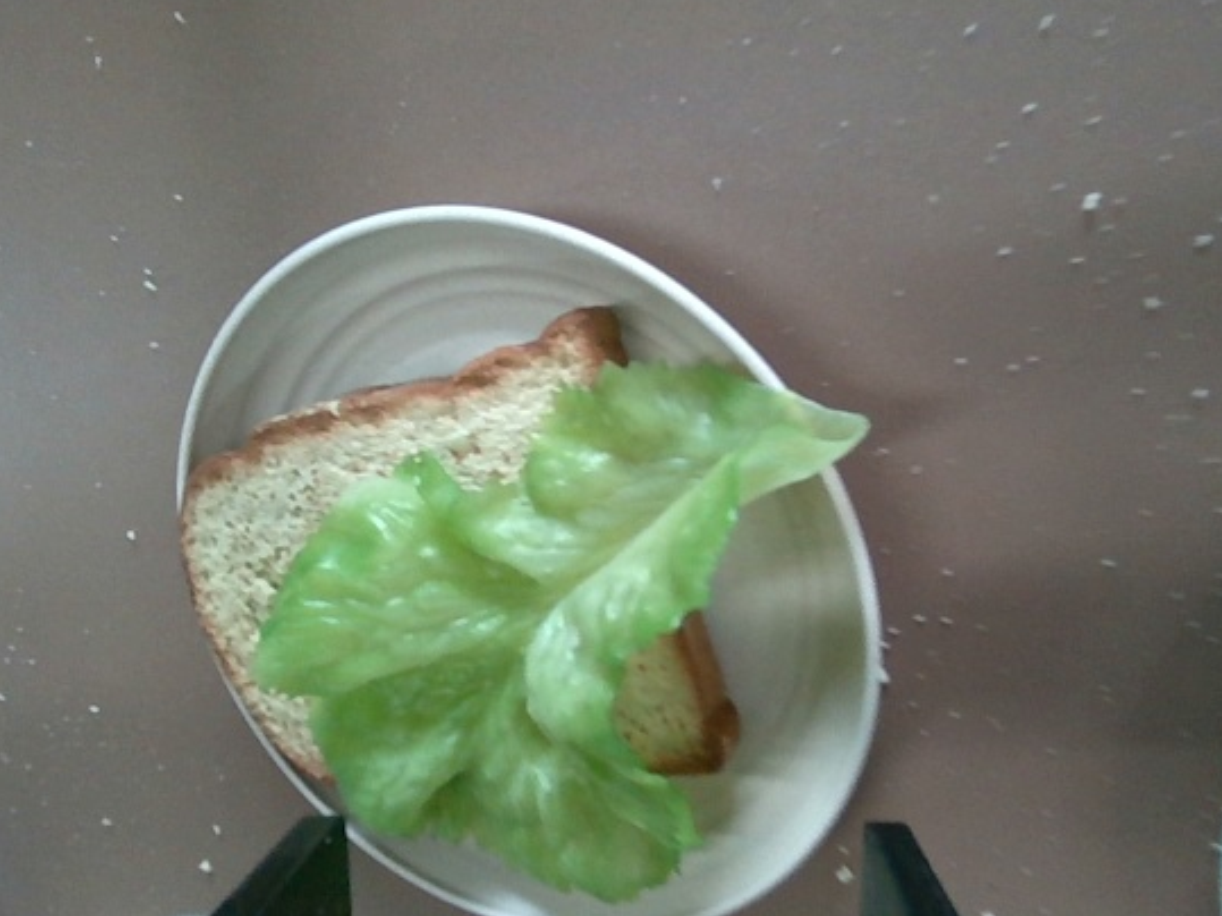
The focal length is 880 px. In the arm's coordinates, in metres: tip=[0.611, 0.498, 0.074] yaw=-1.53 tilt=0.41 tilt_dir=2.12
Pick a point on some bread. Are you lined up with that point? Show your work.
Bread: pixel (255, 502)
Where the gripper would land: (704, 706)
Error right in the picture ≈ -0.121 m
Error up in the picture ≈ 0.043 m
Picture right, in the arm's axes = (cos(yaw), sin(yaw)) = (cos(-1.53), sin(-1.53)) = (0.041, -0.999)
Picture up, in the arm's axes = (-sin(yaw), cos(yaw)) = (0.999, 0.041)
Move = error right × picture right + error up × picture up = -0.121 × (0.041, -0.999) + 0.043 × (0.999, 0.041) = (0.038, 0.123) m
Goal = tip + move = (0.611, 0.498) + (0.038, 0.123) = (0.649, 0.621) m
Distance to move = √(0.038² + 0.123²) = 0.129 m
Lined up (within 0.02 m)? 0.129 ≥ 0.02, so no
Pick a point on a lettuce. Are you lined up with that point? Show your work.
Lettuce: pixel (456, 626)
Where the gripper would land: (704, 706)
Error right in the picture ≈ -0.044 m
Error up in the picture ≈ 0.030 m
Picture right, in the arm's axes = (cos(yaw), sin(yaw)) = (cos(-1.53), sin(-1.53)) = (0.041, -0.999)
Picture up, in the arm's axes = (-sin(yaw), cos(yaw)) = (0.999, 0.041)
Move = error right × picture right + error up × picture up = -0.044 × (0.041, -0.999) + 0.030 × (0.999, 0.041) = (0.028, 0.045) m
Goal = tip + move = (0.611, 0.498) + (0.028, 0.045) = (0.639, 0.543) m
Distance to move = √(0.028² + 0.045²) = 0.053 m
Lined up (within 0.02 m)? 0.053 ≥ 0.02, so no
